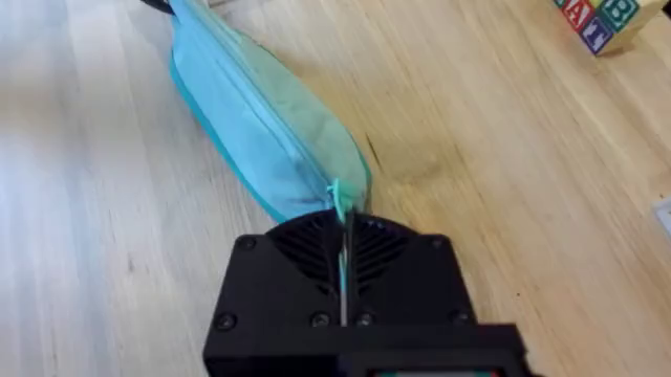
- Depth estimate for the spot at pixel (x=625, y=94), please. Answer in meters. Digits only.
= 0.335
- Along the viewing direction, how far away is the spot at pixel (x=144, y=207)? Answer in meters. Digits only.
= 0.310
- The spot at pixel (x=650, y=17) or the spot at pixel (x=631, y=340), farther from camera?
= spot at pixel (x=650, y=17)
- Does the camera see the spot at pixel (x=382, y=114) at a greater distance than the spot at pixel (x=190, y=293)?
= Yes.
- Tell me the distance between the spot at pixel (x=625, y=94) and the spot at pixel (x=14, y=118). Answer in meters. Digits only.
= 0.543
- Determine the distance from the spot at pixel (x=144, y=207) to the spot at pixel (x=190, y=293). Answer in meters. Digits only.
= 0.082
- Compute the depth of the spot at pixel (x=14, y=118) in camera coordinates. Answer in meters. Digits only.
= 0.345
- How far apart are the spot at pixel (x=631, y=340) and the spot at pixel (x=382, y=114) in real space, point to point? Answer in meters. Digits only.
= 0.246
